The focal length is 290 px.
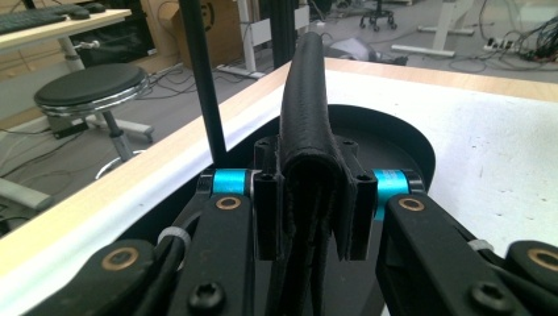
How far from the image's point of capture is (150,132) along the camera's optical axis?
158.0 centimetres

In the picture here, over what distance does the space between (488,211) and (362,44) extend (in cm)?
180.0

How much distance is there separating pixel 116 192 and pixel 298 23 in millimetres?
2342

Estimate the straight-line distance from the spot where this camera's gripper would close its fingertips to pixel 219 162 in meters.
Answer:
0.123

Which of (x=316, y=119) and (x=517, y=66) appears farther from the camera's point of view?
(x=517, y=66)

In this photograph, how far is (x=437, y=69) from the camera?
2054 millimetres

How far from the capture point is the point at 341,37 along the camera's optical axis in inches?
112.90

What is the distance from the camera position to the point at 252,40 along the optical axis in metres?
2.004

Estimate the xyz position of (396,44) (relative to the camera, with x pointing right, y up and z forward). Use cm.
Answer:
(106.5, 103.0, 257.5)

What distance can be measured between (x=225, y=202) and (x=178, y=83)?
2376 mm

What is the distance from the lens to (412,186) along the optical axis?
8.9 cm

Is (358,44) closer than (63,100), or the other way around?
(63,100)

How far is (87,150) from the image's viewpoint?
1.541m

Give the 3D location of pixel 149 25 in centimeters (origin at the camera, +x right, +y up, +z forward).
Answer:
(-105.8, 107.7, 231.4)

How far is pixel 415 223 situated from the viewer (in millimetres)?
66

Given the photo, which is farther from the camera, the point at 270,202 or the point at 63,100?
the point at 63,100

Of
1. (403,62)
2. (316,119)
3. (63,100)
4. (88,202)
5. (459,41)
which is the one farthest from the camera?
(459,41)

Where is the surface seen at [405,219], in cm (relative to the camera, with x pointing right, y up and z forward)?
(3.0, -1.5, 6.7)

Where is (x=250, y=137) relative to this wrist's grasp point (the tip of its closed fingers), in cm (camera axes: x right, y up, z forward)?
(-3.6, 2.6, 15.0)

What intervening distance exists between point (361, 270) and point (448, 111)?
24.7 centimetres

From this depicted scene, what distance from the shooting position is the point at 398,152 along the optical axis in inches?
10.80

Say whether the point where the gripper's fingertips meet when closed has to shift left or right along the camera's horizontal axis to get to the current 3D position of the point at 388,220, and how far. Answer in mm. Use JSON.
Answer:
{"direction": "right", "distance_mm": 19}

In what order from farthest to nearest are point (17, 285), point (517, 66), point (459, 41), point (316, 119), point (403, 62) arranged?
point (459, 41) > point (517, 66) > point (403, 62) > point (17, 285) > point (316, 119)

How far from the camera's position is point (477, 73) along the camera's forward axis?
6.379 feet

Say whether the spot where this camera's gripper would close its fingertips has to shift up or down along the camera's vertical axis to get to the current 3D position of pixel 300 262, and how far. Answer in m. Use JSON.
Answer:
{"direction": "down", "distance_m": 0.028}

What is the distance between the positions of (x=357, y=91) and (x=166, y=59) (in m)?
2.492

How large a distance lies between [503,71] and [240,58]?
1991mm
